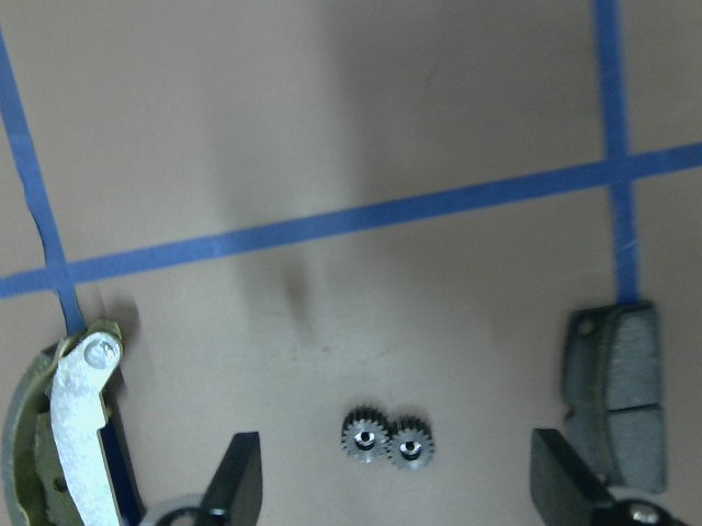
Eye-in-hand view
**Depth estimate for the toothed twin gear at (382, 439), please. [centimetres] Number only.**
22.4

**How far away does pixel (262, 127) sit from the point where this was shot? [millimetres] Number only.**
207

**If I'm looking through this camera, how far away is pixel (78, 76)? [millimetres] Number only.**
206

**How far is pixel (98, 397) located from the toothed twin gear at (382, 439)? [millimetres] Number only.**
121

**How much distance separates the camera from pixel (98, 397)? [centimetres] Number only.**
20.9

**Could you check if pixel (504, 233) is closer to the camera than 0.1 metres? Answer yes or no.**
no

